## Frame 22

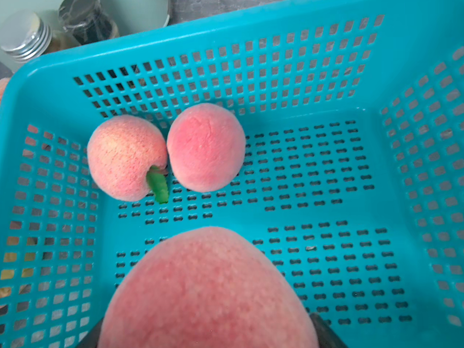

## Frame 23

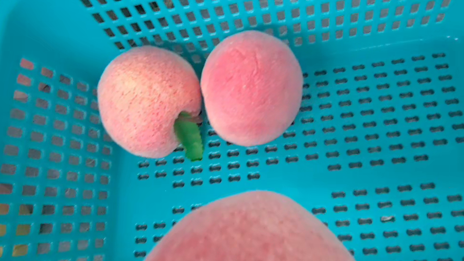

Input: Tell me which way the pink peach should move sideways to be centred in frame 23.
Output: right
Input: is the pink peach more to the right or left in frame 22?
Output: left
